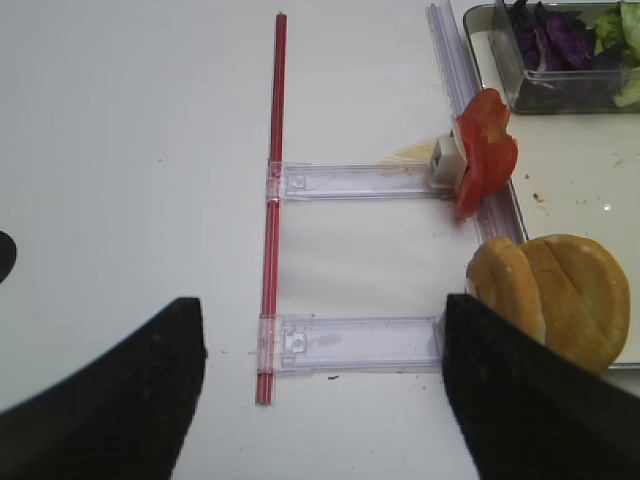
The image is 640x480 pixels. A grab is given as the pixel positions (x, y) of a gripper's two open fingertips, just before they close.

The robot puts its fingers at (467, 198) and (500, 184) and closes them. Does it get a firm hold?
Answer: No

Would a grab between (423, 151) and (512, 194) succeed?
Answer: Yes

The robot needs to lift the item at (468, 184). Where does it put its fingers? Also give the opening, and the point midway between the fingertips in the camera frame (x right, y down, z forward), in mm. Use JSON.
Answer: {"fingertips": [[445, 118], [516, 196]], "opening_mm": 89, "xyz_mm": [124, -48, 386]}

